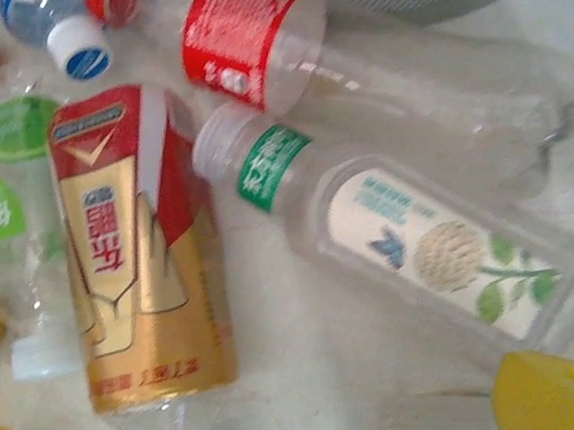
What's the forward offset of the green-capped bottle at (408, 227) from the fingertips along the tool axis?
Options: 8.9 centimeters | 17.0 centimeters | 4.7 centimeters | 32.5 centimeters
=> 8.9 centimeters
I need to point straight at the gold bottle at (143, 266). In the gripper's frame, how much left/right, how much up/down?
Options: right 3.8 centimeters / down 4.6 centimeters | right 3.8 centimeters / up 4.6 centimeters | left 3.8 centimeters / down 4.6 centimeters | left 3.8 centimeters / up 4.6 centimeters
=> left 3.8 centimeters / down 4.6 centimeters
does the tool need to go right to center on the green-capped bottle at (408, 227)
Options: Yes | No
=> Yes
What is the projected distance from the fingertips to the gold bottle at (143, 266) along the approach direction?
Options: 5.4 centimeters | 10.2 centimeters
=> 10.2 centimeters
